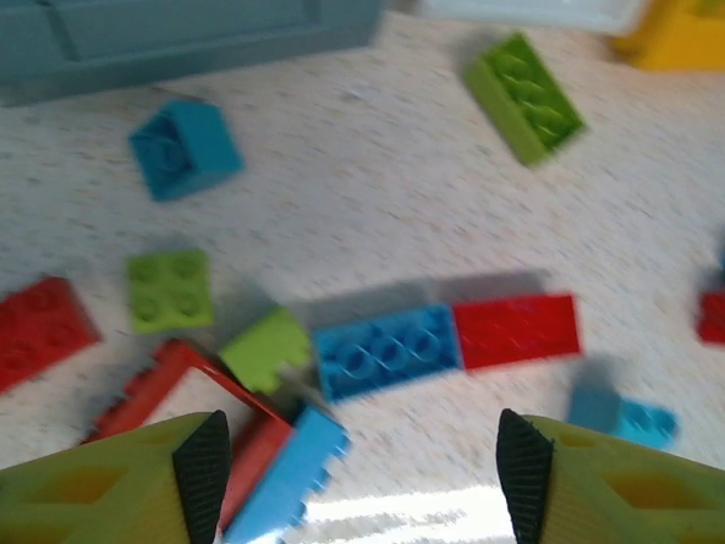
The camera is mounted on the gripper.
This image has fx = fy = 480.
Find the distance between the loose legos @ 169,289 and the camera. Answer in cm. -> Around 19.4 cm.
In three-dimensional space, how far apart are the red brick @ 517,330 and pixel 345,444 in cm? -> Straight line: 9.7 cm.
What depth would a depth sensor at the camera report for the blue brick @ 386,352 in cm? -> I'd say 21.5 cm.
i need the depth for the red brick @ 517,330
Answer in cm. -> About 22.8 cm from the camera.
For the log: distance between the blue brick @ 386,352 and the loose legos @ 169,289 in cm? -> About 9.7 cm.
Pixel 587,432 and pixel 275,433: which one is nearer to the camera? -> Pixel 587,432 is closer to the camera.
What is the depth value of pixel 345,444 in cm? -> The camera is 19.9 cm from pixel 345,444.
Can you see whether pixel 523,443 or pixel 94,356 is farther from the camera? -> Pixel 94,356 is further away.
